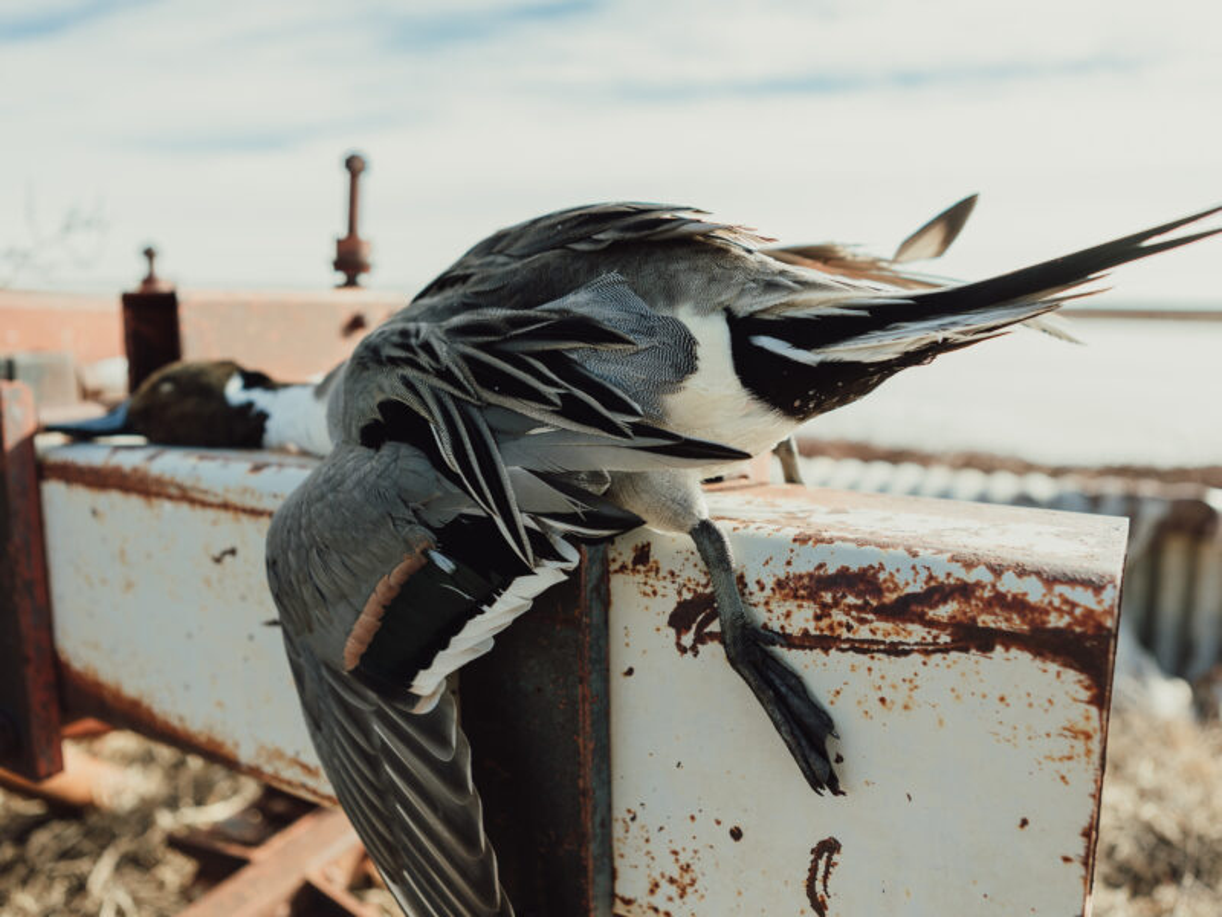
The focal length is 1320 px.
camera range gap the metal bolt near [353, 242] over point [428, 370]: 449 mm
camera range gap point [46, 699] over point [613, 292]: 260 mm
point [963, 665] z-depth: 462 mm
